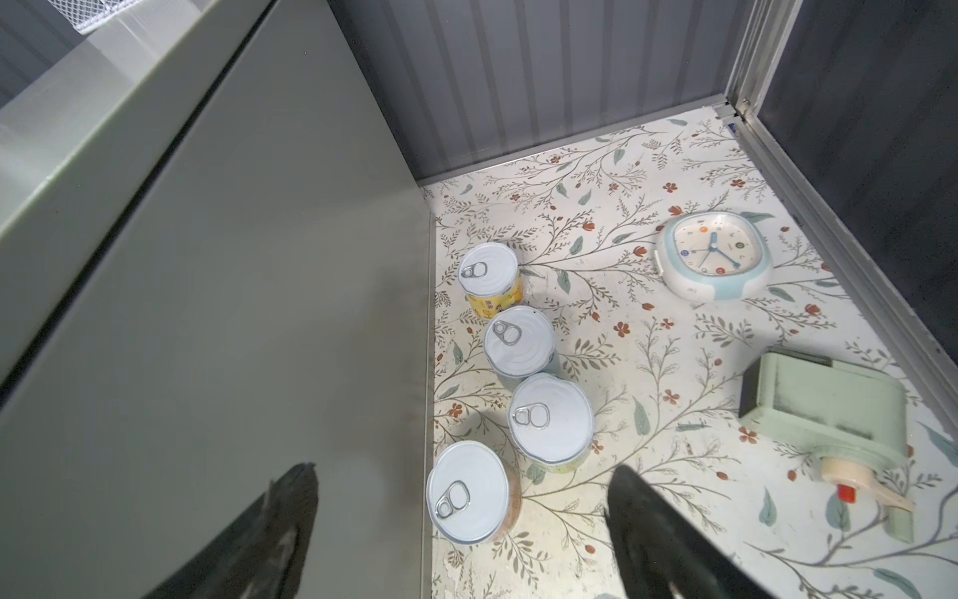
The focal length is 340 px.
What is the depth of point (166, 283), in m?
0.140
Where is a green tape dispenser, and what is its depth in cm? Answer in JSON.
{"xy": [824, 410], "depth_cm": 25.0}
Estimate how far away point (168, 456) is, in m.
0.130
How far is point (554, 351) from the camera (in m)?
0.336
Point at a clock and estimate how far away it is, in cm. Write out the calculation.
Pixel: (712, 256)
Edges: (706, 212), (719, 301)
Size in pixels = √((719 - 706)² + (301 - 212)²) = 90 px
True size ≈ 10.2 cm
Distance from the camera = focal length × true size / size in pixels = 340 × 10.2 / 90 = 38.5 cm
